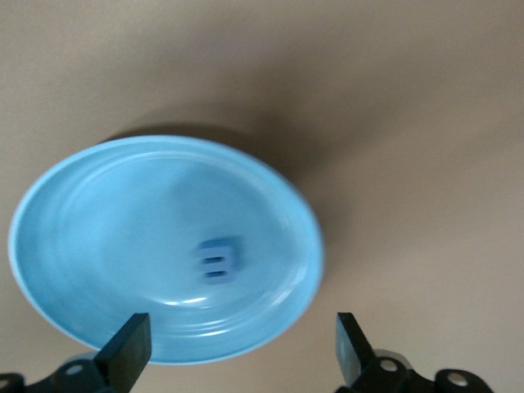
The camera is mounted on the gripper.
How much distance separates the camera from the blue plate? 0.212 m
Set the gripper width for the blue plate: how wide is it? 0.192 m
